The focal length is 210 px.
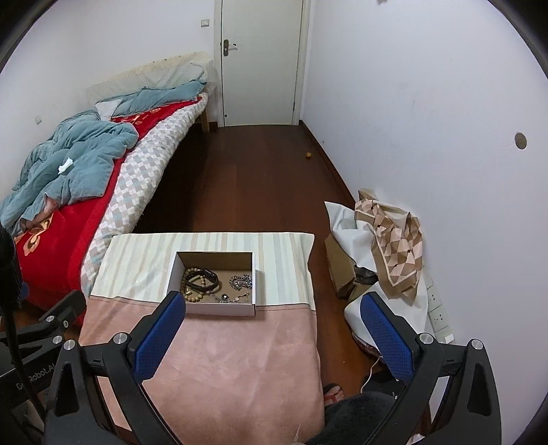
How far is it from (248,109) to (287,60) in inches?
28.41

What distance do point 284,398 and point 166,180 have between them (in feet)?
5.262

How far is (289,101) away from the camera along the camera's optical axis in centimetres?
204.0

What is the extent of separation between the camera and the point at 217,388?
1.039ft

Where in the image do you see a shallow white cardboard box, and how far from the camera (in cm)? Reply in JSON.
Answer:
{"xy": [220, 309], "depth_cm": 39.0}

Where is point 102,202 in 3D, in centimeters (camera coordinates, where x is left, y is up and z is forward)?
(60.7, 10.8, 57.1)

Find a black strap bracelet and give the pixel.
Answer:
[202,279]

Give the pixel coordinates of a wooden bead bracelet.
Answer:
[191, 296]

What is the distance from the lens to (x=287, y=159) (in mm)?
1710

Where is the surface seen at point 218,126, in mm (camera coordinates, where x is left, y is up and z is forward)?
(619, 1232, 2174)

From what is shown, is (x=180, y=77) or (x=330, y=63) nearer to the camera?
(x=330, y=63)

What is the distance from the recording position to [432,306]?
1.992 ft

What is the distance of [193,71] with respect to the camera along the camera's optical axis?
4.942 feet

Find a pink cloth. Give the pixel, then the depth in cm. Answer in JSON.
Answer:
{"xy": [233, 359], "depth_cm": 35.9}

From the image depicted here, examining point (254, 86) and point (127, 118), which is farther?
point (254, 86)

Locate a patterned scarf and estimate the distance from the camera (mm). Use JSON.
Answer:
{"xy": [394, 240], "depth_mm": 734}

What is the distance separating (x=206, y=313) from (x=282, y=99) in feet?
7.612

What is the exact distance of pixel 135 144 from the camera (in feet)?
2.886

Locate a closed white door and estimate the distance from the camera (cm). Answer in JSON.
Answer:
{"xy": [262, 62], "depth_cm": 165.0}

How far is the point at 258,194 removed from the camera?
1.386m

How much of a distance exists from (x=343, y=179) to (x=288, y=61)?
4.855 feet

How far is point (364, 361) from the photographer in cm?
71.8

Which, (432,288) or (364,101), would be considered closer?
(432,288)
